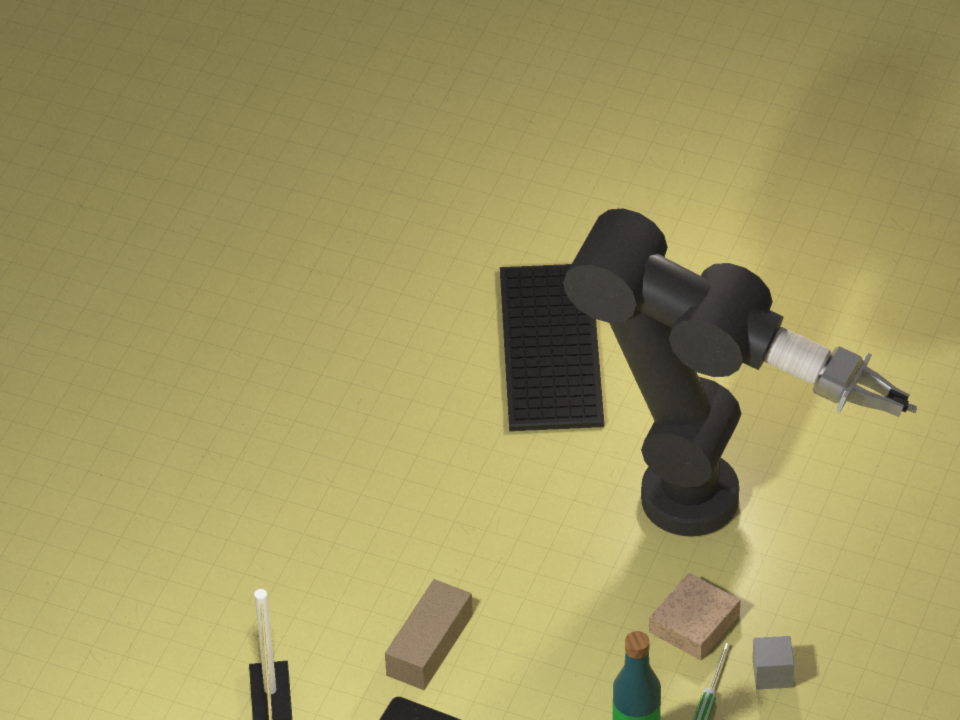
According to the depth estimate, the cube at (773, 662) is 5.18 meters from the camera.
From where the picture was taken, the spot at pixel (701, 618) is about 5.25 meters away.
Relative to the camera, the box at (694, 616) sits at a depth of 5.25 meters.
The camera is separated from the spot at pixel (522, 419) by 5.52 meters.
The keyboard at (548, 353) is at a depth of 5.60 meters.
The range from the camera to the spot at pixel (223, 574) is 5.36 meters.
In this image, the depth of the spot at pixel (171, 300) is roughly 5.70 meters.
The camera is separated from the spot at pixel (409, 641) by 5.22 meters.
